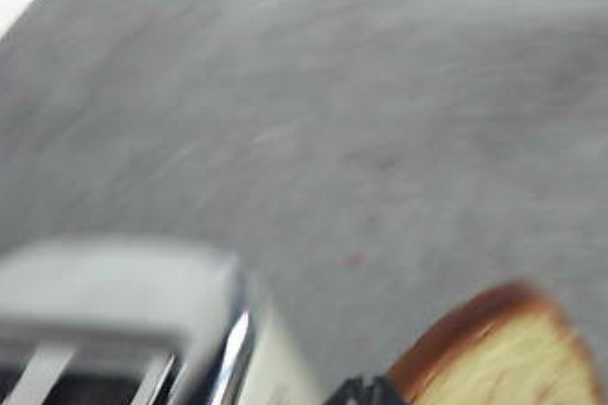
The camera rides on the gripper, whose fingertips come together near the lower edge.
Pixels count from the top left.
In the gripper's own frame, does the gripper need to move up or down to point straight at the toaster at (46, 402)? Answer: You'd move down.
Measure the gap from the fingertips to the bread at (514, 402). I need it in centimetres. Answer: roughly 20.7 cm
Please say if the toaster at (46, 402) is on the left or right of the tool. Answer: I'd say left.
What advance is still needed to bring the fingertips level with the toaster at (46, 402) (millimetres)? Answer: The toaster at (46, 402) is 136 mm ahead.
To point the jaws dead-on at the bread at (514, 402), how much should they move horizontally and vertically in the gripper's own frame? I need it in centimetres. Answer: You'd move 6.0 cm to the right and 10.4 cm down.
